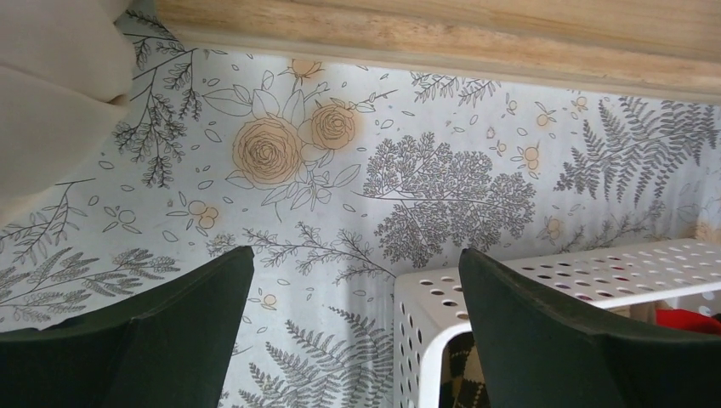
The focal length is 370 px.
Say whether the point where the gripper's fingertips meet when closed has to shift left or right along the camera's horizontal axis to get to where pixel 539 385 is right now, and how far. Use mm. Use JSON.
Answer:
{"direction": "right", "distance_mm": 43}

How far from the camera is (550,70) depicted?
7.45 inches

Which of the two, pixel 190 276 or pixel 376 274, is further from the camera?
pixel 376 274

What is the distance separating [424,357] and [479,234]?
4.64 inches

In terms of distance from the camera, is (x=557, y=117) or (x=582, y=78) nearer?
(x=582, y=78)

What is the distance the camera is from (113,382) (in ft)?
0.214

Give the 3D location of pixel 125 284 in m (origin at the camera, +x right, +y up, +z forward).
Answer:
(-0.136, -0.044, 0.207)

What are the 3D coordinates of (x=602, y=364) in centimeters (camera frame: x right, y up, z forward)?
(4.1, -2.7, 6.2)

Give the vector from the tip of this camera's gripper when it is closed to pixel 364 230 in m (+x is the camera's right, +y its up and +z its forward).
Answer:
(0.003, 0.004, 0.087)

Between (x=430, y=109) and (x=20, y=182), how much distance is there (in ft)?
0.651

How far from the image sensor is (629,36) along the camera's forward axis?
248 millimetres

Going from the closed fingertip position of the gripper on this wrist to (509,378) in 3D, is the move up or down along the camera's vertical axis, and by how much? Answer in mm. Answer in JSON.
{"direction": "down", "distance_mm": 29}

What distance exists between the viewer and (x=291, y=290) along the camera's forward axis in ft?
0.763

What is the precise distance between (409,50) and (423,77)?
6.1 centimetres

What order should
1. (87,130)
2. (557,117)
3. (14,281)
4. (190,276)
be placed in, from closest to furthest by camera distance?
(190,276) → (87,130) → (14,281) → (557,117)

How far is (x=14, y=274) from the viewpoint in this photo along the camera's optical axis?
0.629 ft

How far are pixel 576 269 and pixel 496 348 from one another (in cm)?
16.2

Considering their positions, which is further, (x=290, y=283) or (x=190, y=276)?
(x=290, y=283)

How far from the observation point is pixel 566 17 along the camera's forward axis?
233 millimetres

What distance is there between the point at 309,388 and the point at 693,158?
350mm

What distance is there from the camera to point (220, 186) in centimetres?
20.8

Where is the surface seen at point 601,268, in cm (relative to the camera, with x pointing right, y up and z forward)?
(15.8, -4.0, 23.9)

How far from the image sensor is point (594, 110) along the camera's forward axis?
26.1 centimetres

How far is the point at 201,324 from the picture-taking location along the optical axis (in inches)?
3.96

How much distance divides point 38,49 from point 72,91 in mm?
14

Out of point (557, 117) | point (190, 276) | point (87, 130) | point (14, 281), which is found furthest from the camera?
point (557, 117)

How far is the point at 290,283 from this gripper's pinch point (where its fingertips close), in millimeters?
97
